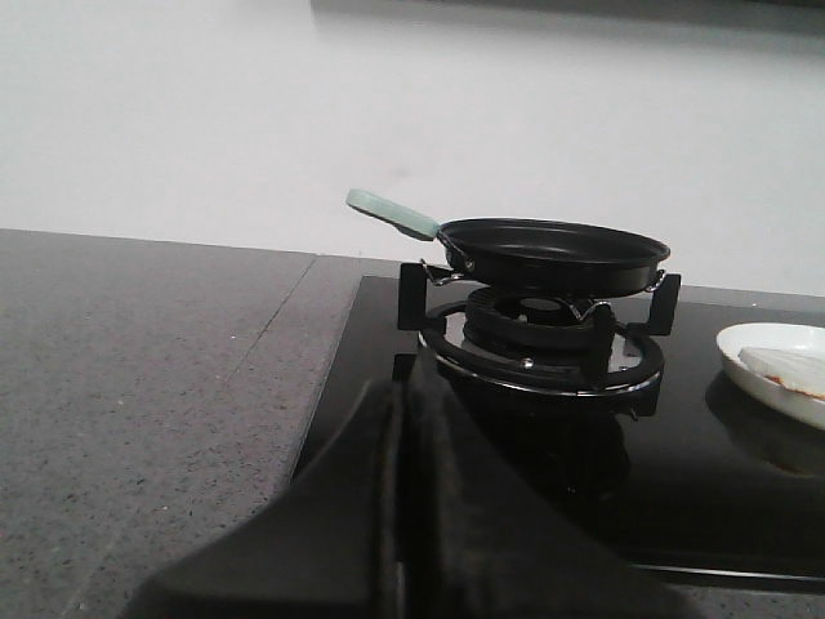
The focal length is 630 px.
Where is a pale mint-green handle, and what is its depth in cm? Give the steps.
Location: (419, 226)
Edges: (347, 196), (436, 233)
Size in pixels = sqrt((436 - 347)^2 + (233 - 196)^2) = 96 px
Real size: about 5.8 cm
Distance from the camera = focal length * real size / size in pixels = 630 * 5.8 / 96 = 38.1 cm
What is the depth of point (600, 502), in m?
0.297
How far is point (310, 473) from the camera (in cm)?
8.5
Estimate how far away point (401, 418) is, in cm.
11.5
